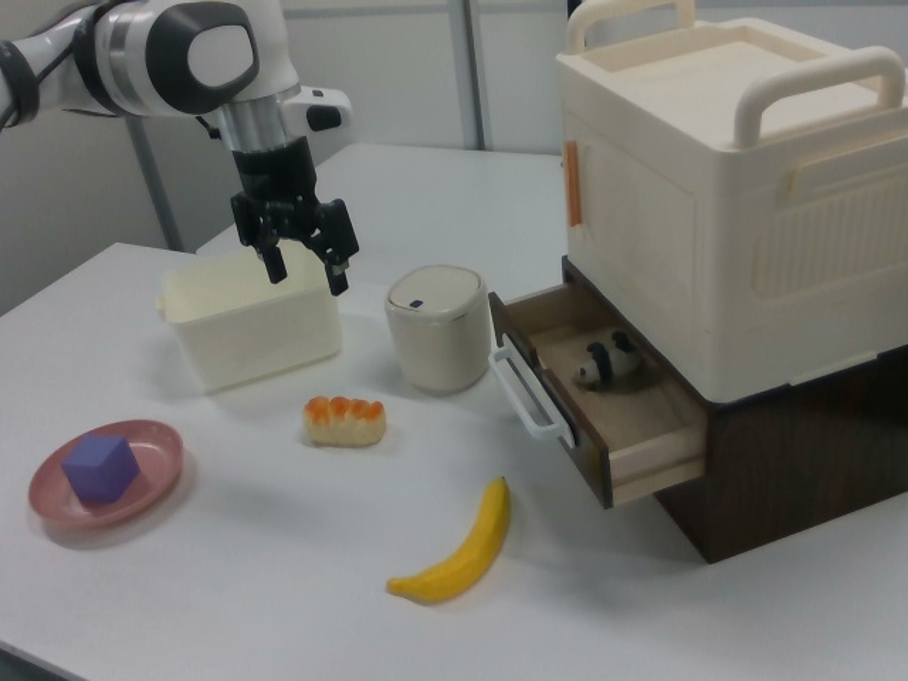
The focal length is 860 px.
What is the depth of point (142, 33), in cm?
69.3
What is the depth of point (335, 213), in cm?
85.7
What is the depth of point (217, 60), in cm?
72.3
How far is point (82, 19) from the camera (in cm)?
74.1
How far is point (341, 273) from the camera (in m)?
0.897
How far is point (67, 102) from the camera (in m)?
0.756
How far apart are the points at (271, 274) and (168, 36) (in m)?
0.313
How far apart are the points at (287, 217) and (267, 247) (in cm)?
8.0
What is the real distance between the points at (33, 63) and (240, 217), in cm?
26.2
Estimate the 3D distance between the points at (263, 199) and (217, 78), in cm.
15.1
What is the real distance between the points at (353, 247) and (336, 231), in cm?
2.9
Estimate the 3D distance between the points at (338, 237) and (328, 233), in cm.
1.1
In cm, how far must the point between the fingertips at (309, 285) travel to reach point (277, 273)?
4.5
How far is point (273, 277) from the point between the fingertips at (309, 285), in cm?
4.6
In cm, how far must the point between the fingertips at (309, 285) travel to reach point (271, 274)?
4.7
